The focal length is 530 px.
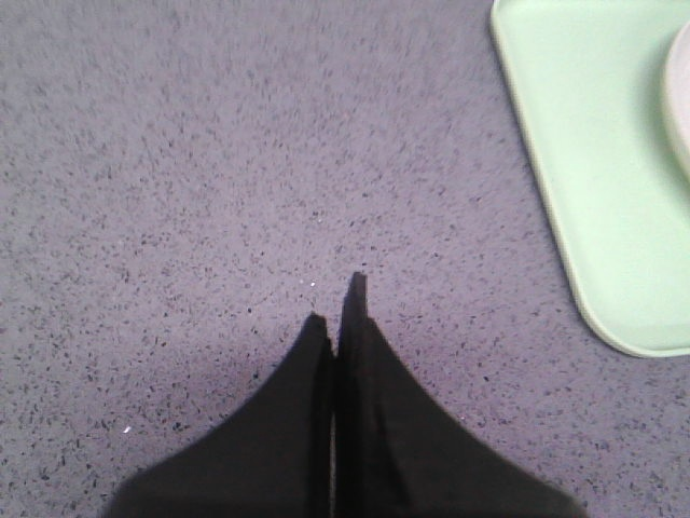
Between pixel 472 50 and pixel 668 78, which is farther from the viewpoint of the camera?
pixel 472 50

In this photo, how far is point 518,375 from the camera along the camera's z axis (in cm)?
26.6

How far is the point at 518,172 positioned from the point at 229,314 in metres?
0.191

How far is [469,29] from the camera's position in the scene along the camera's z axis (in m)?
0.377

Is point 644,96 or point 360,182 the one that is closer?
point 360,182

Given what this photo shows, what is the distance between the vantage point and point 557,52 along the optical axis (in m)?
0.373

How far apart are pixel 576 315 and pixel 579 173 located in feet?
0.309

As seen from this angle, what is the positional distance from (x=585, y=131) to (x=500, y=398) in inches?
7.33

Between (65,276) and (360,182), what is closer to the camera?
(65,276)

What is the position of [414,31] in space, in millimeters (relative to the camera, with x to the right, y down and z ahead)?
(48, -142, 372)

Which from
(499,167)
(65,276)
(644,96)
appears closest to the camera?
(65,276)

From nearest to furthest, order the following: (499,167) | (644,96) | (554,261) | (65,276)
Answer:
(65,276) → (554,261) → (499,167) → (644,96)

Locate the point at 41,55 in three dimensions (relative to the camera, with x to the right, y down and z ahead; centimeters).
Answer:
(-19.0, -11.2, 33.2)

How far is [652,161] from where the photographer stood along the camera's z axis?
33.6 cm

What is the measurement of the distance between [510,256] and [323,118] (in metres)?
0.140

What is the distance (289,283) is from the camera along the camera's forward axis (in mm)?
277

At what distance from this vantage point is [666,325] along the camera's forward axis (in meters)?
0.285

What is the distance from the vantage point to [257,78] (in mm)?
340

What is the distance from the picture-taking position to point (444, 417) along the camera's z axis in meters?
0.080

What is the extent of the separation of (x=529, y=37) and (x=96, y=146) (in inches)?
11.66

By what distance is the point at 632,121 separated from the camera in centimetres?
34.9

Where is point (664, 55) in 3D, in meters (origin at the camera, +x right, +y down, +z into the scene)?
(0.227, -0.127, 0.379)

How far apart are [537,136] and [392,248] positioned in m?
0.127
